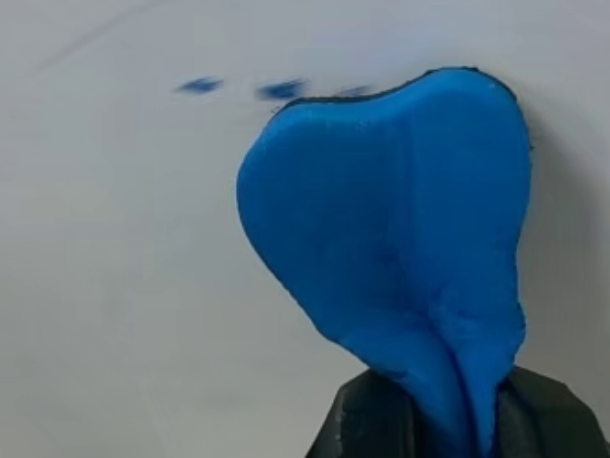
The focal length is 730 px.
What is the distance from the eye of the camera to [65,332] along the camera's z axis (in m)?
0.135

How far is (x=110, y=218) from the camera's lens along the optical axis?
122 mm

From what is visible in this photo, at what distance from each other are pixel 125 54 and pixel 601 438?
0.269 feet

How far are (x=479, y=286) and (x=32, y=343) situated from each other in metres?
0.091

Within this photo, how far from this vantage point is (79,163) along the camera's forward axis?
11.9 cm

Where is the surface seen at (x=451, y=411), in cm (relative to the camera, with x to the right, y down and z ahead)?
(1.6, 2.0, 7.8)

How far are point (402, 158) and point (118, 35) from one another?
4.7cm

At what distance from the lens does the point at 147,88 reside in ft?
0.364

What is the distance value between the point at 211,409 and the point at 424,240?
0.232 feet

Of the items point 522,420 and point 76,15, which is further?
point 76,15

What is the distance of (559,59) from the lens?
97 mm

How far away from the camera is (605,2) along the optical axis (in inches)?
3.65

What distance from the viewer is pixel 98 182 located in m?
0.120

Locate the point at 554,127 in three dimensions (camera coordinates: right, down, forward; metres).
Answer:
(0.035, -0.014, 0.101)

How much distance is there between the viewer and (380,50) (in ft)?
0.333

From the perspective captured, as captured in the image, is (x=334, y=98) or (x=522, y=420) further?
(x=334, y=98)

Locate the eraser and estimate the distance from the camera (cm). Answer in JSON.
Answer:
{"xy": [398, 229], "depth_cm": 8.7}
